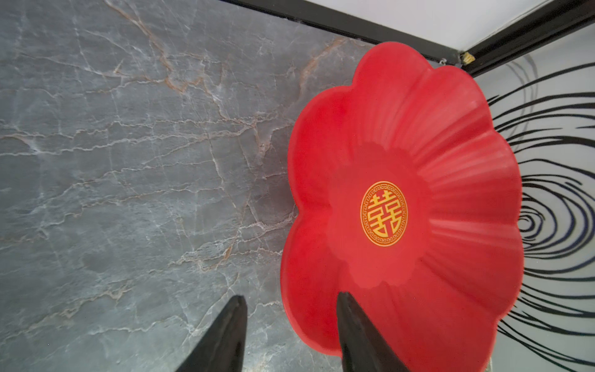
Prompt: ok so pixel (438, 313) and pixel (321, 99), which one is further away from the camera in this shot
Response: Pixel (438, 313)

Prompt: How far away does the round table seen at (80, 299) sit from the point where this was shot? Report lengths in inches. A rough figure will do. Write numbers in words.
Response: Not in frame

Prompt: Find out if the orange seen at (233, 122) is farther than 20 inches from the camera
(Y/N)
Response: Can't see any orange

